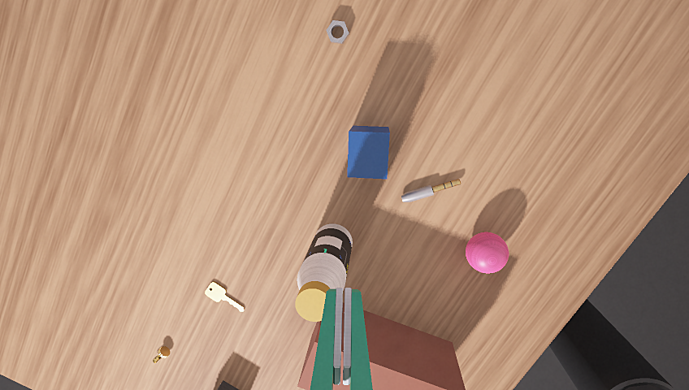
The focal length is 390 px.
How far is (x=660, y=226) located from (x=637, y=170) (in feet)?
2.690

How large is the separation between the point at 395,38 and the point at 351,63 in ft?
0.161

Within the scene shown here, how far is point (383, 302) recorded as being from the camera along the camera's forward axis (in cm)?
46.4

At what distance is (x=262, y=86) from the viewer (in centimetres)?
41.1

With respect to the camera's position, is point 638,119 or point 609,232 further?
point 609,232

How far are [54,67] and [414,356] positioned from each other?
495 mm

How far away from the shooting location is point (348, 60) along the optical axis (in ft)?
1.301

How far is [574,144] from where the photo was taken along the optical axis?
0.398 meters

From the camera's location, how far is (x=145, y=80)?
1.380 ft

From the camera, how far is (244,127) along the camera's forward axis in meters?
0.424

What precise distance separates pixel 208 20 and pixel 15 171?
29.7 centimetres

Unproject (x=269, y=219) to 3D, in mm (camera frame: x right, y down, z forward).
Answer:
(-86, 28, 450)

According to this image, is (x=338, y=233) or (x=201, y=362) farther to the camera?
(x=201, y=362)

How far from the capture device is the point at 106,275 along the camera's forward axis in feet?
1.604

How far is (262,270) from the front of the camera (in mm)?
468

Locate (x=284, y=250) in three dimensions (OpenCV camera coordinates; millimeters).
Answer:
(-69, 65, 458)

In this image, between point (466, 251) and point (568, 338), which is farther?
point (568, 338)
